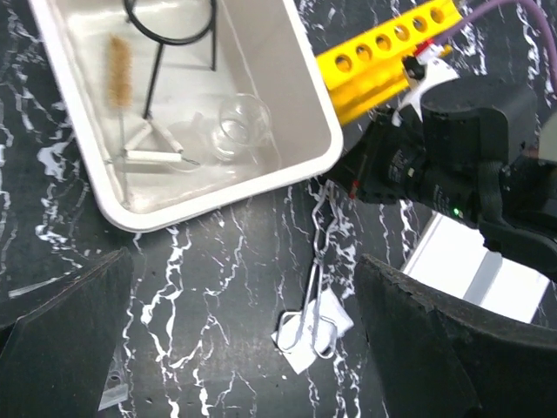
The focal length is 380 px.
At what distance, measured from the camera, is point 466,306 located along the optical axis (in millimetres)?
94

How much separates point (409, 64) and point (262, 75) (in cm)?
15.1

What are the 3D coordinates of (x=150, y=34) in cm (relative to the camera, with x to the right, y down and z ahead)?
(-10.8, -14.7, 30.9)

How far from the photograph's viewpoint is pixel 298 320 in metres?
0.461

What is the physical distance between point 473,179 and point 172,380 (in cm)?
35.2

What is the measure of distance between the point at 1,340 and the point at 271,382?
41.6 cm

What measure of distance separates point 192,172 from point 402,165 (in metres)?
0.226

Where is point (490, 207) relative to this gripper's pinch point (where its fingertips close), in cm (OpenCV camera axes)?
(17.3, -2.0, 14.6)

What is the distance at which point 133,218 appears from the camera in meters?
0.268

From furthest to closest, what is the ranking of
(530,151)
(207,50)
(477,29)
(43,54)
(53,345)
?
1. (477,29)
2. (207,50)
3. (43,54)
4. (530,151)
5. (53,345)

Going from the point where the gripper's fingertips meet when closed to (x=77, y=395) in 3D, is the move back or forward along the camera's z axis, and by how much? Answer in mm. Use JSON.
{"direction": "back", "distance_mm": 51}

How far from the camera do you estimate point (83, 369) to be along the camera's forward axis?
100mm

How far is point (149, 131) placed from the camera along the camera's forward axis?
404 mm

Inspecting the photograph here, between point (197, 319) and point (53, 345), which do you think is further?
point (197, 319)

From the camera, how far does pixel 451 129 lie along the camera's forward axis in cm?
28.9

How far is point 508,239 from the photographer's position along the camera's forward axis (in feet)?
0.931

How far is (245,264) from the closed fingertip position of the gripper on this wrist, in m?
0.302

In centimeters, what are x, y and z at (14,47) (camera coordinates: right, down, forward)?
(-28.4, -17.4, 38.0)

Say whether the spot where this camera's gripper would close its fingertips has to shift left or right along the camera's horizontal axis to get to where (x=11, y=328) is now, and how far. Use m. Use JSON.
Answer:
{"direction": "left", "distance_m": 0.037}

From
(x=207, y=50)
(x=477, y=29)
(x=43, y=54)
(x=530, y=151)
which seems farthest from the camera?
(x=477, y=29)

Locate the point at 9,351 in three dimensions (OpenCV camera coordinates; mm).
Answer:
(-52, 28, 68)

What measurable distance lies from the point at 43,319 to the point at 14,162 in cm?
36.9

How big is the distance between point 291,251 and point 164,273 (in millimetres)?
156

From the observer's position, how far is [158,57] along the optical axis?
0.332 metres

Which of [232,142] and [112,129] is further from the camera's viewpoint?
[232,142]

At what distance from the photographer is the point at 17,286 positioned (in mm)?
354

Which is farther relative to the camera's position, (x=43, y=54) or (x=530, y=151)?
(x=43, y=54)
